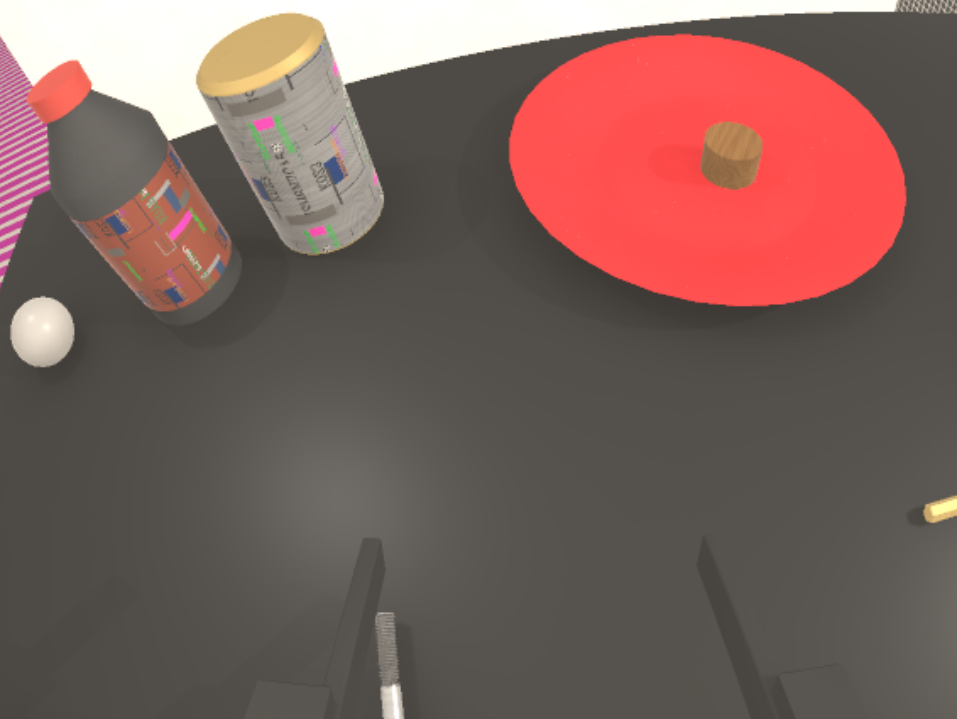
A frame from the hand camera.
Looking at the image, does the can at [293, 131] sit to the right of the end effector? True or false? false
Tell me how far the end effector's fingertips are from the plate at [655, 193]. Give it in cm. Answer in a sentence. The distance separating the plate at [655, 193] from the fingertips is 23.7 cm.
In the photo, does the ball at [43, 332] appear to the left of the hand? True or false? true
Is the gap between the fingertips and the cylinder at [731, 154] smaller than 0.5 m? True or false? true
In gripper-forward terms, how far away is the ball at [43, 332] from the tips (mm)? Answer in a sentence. Projected onto the approach axis, the distance from the fingertips to the ball at [43, 332] comes to 162 mm.
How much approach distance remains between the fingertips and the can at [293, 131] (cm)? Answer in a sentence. In the gripper's forward direction, the gap from the tips to the can at [293, 131] measures 16.3 cm.
